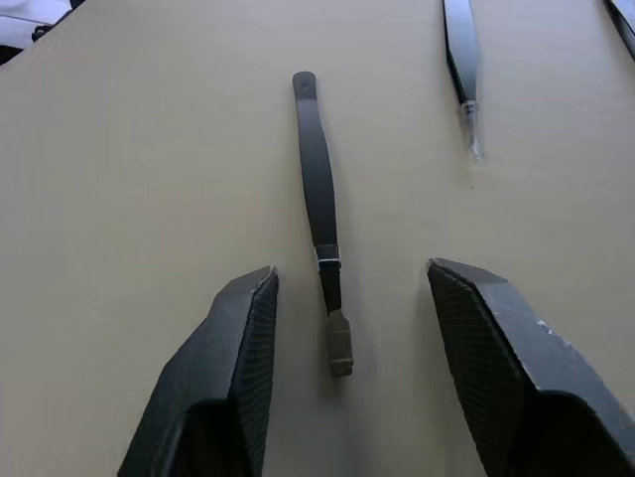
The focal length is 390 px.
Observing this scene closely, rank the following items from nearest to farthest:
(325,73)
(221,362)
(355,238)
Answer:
(221,362) → (355,238) → (325,73)

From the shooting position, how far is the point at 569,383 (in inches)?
2.23

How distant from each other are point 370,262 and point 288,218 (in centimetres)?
2.8

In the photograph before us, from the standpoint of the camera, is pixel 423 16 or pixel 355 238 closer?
pixel 355 238

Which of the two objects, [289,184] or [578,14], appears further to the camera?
[578,14]

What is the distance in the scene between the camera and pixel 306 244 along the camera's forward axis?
111 mm

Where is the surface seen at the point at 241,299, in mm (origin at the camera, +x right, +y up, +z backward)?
(-14, -12, -74)

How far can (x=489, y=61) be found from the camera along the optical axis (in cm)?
15.0

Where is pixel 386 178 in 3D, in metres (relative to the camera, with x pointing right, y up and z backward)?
(0.021, 0.018, -0.121)

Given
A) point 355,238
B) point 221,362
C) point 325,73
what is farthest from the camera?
point 325,73

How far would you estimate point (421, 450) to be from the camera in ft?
0.279

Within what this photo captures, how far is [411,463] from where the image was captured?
0.274ft

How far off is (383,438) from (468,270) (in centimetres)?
4.2

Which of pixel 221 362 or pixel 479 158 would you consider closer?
pixel 221 362

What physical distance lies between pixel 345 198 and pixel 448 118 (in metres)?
0.050

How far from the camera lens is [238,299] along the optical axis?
7.4 cm

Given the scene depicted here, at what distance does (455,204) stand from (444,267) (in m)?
0.036

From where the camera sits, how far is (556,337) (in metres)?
0.063

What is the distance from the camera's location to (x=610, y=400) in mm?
55

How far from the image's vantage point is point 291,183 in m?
0.122

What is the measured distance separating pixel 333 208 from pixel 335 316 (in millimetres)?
32

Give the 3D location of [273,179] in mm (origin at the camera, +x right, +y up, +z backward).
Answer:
(-14, 18, -123)

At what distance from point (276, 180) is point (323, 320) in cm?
4.7
